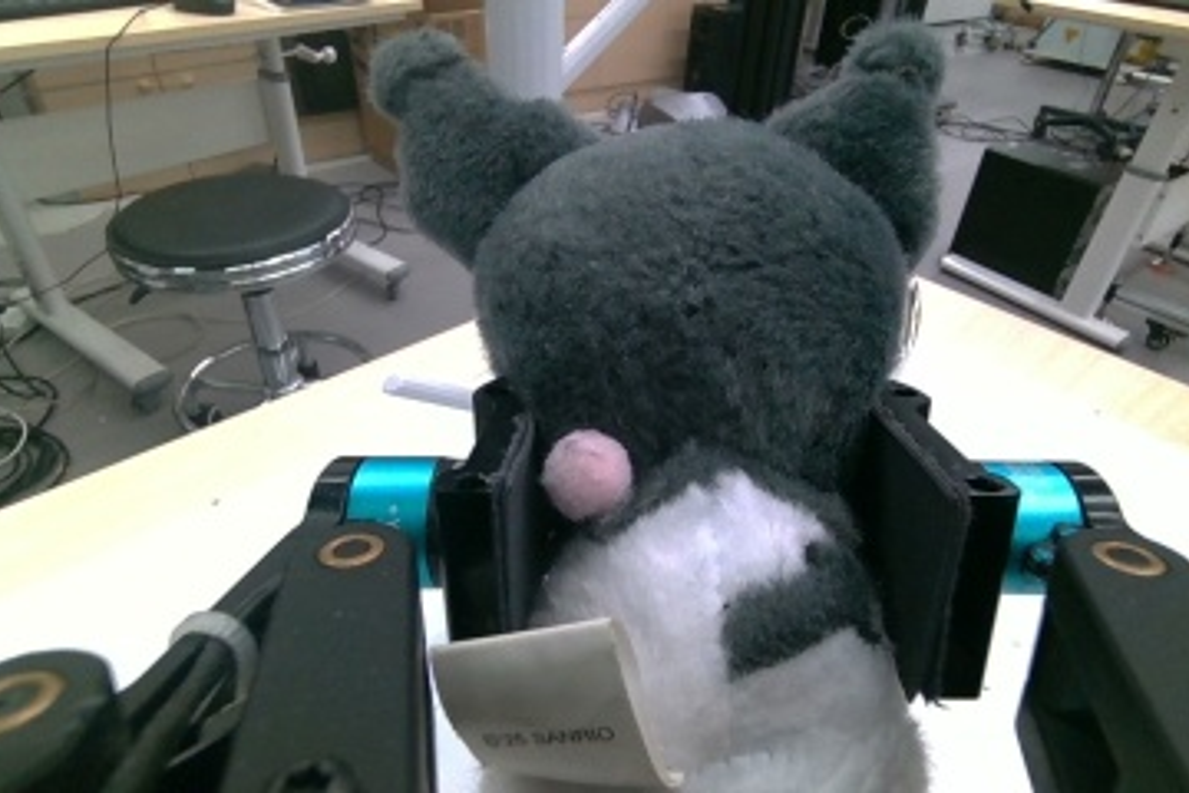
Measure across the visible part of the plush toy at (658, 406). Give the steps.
Actual size ≈ 7.0 cm
Edges: (658, 127), (658, 738)
Size in pixels = 738 - 127 = 611 px
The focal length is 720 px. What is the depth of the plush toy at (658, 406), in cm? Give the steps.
Distance from the camera = focal length * actual size / size in pixels = 720 * 7.0 / 611 = 8.2 cm
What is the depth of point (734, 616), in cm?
7.3
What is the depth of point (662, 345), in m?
0.080
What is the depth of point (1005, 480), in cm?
7.6
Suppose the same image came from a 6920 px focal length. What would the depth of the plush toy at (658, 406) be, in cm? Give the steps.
Distance from the camera = focal length * actual size / size in pixels = 6920 * 7.0 / 611 = 79.3 cm
